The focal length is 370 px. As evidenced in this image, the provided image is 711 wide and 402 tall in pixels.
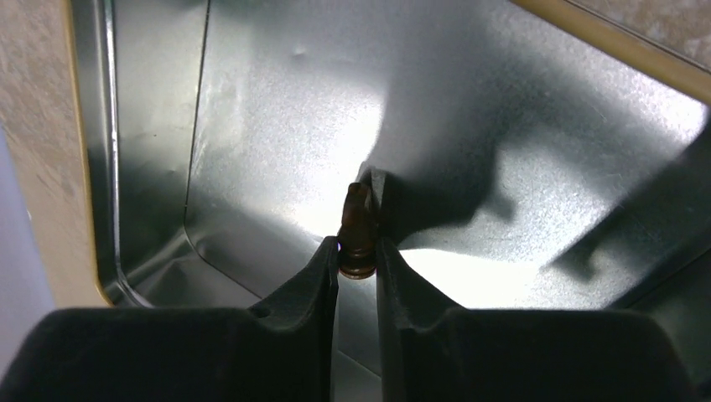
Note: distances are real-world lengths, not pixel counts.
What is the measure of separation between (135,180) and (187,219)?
5.2cm

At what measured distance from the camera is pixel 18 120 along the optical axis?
0.227 meters

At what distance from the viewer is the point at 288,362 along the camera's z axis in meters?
0.051

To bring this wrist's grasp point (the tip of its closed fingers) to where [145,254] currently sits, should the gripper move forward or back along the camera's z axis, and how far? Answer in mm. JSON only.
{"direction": "forward", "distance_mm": 25}

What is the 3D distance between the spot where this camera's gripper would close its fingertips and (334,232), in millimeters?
18

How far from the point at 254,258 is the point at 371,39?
0.127 meters

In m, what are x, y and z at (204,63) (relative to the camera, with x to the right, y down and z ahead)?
(-0.063, -0.058, 0.145)

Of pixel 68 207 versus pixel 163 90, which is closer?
pixel 163 90

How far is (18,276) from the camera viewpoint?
34.4 cm

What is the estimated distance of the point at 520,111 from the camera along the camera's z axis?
11.1 cm

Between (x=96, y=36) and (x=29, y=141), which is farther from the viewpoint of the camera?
(x=29, y=141)

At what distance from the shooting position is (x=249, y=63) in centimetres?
13.9

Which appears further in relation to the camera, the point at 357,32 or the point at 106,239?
the point at 106,239

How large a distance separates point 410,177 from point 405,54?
43 mm

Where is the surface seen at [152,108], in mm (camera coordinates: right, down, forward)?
(-79, -37, 135)

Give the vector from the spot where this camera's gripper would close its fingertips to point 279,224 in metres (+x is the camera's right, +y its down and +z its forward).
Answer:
(-0.038, -0.007, 0.025)

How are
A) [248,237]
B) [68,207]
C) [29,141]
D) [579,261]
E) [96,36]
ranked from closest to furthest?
[96,36] < [579,261] < [248,237] < [29,141] < [68,207]

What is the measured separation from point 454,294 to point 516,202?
0.163 ft

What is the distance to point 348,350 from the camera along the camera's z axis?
0.643 feet

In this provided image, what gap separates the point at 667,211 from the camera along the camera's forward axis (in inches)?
4.20

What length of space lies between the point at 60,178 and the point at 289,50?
21.0cm

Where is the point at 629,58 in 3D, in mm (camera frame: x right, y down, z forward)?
(69, -39, 93)

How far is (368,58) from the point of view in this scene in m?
0.122

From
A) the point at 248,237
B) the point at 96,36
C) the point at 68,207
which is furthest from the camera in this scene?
the point at 68,207

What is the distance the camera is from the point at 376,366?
0.626 ft

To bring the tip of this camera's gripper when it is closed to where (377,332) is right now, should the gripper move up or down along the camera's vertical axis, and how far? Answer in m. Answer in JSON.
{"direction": "down", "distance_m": 0.048}

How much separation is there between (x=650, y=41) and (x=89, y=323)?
0.405 ft
